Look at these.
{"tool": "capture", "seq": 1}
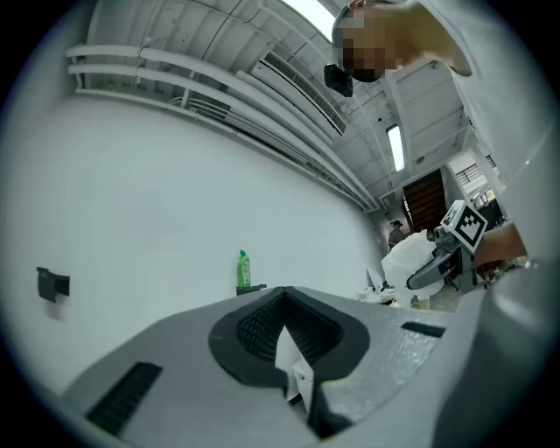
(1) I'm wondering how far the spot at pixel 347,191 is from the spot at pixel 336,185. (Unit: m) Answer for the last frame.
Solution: 0.45
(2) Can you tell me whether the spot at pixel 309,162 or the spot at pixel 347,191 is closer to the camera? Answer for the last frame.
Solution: spot at pixel 309,162
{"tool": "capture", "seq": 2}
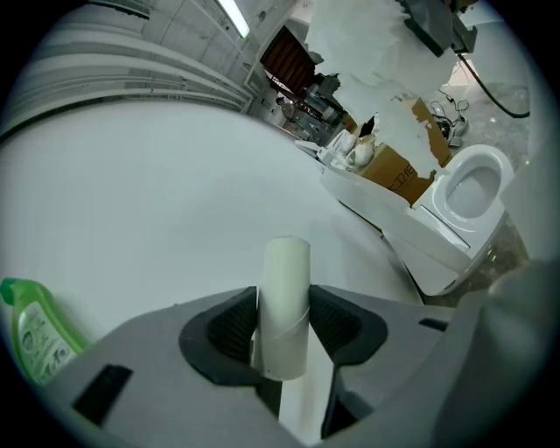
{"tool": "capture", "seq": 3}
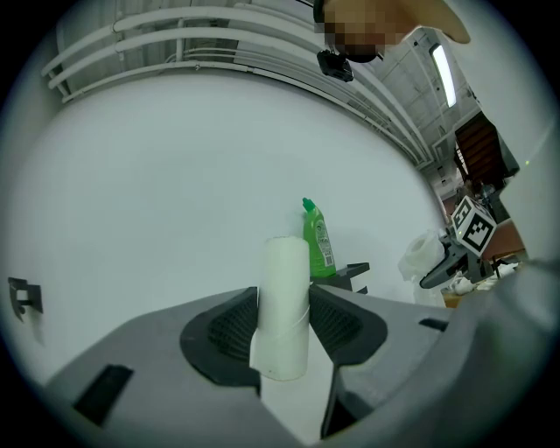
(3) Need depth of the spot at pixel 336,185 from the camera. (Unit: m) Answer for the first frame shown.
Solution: 2.42
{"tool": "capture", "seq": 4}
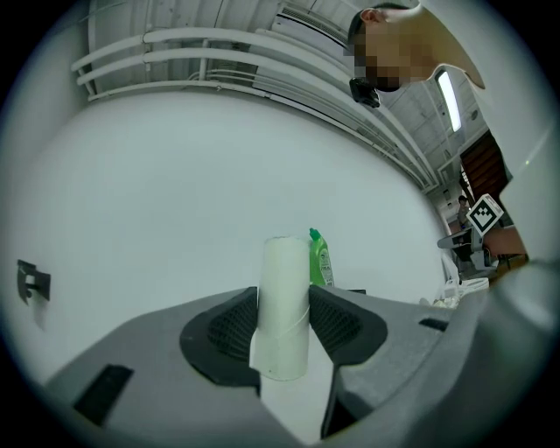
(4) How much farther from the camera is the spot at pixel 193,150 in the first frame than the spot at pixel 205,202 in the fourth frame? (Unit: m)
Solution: 0.51
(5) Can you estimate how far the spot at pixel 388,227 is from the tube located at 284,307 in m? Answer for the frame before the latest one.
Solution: 0.81
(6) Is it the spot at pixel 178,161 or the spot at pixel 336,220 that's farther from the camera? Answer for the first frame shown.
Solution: spot at pixel 336,220
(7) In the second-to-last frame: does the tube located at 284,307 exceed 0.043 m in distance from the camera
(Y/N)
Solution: Y.
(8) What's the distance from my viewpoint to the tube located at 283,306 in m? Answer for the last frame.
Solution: 0.10
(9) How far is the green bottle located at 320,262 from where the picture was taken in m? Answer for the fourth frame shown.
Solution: 0.39
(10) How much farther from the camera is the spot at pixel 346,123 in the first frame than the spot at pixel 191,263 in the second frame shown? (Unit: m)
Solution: 1.42
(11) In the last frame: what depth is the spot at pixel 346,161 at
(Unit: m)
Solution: 0.90
